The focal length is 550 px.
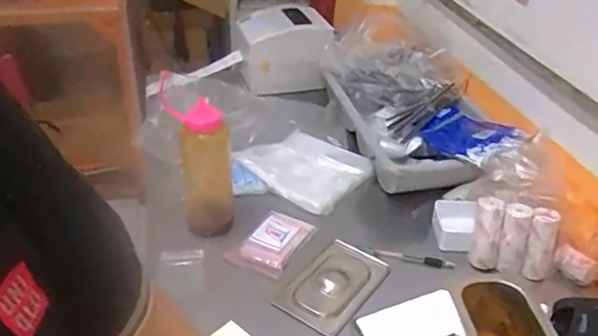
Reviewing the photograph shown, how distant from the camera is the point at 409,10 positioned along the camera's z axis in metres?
1.45

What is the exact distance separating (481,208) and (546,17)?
37.4cm

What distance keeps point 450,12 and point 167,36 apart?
54.04 inches

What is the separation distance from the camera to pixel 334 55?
1331mm

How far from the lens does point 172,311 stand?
16.72 inches

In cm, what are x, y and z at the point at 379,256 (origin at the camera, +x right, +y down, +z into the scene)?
(13.5, 14.9, 92.0)

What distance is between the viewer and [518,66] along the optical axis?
3.417 feet

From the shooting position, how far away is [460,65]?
1.25 meters

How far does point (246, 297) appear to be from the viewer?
825 mm

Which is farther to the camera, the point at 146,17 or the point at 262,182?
the point at 146,17

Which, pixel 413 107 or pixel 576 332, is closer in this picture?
pixel 576 332

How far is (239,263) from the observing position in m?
0.88

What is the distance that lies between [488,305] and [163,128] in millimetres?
716

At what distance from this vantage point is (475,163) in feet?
3.19

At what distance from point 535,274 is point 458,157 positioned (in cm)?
24.3

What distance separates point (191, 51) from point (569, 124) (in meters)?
1.72

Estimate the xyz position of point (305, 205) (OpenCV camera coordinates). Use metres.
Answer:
(0.012, 0.070, 1.015)

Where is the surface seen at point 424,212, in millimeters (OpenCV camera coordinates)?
(237, 84, 1034)

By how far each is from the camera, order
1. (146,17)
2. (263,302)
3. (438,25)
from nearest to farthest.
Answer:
(263,302) < (438,25) < (146,17)

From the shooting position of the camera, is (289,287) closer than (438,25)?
Yes

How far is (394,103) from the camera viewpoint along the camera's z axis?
120.6 cm

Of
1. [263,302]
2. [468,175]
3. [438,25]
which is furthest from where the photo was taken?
[438,25]

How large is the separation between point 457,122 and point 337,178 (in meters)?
0.27
